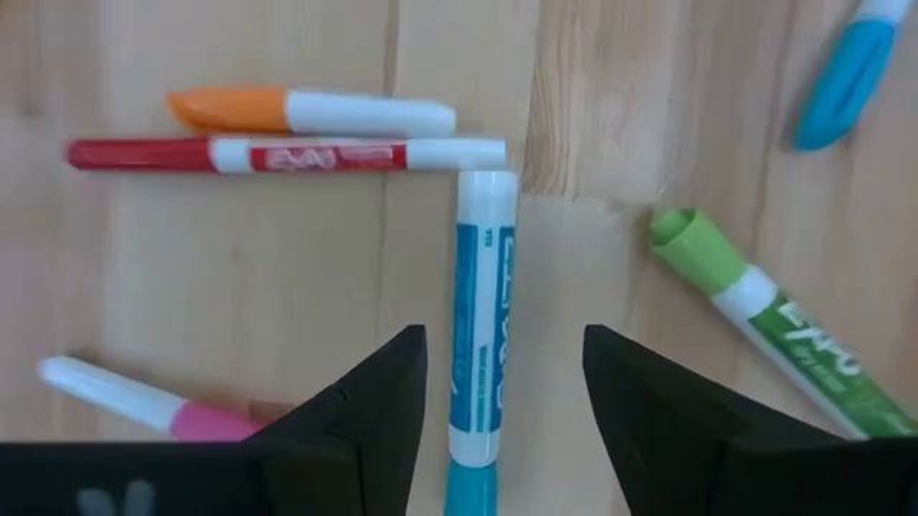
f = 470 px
Input: Is the green marker at (801, 349) sitting left or right of the fingertips?
A. right B. left
Output: A
Input: Which side of the fingers is the blue highlighter at (852, 72) on, and how far over?
A. left 4 inches B. right 4 inches
Output: B
Input: Which is closer to the end-of-arm tool, the blue marker at (489, 188) or the orange marker at (215, 109)?
A. the blue marker B. the orange marker
Output: A
